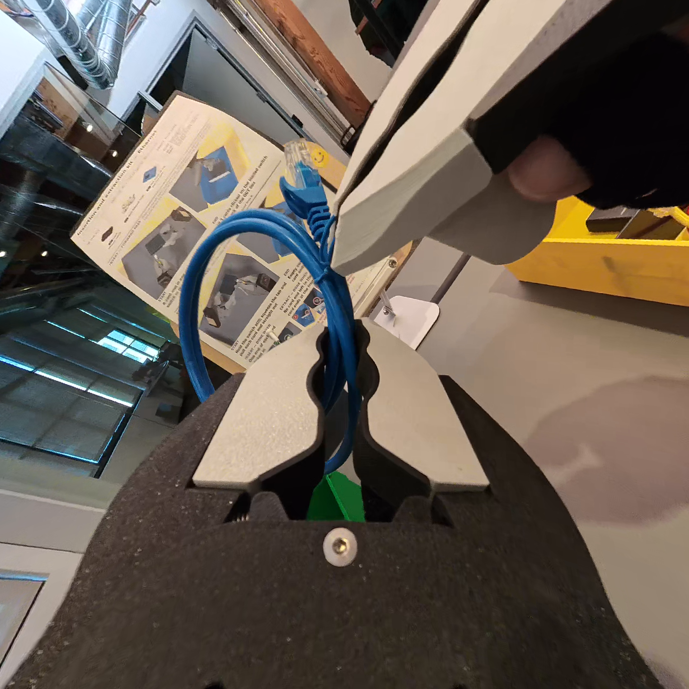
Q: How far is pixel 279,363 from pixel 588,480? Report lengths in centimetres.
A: About 30.3 centimeters.
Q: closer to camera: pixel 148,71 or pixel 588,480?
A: Pixel 588,480.
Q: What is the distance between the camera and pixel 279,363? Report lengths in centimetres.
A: About 9.9 centimeters.
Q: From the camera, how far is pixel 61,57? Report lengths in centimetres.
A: About 225.3 centimeters.
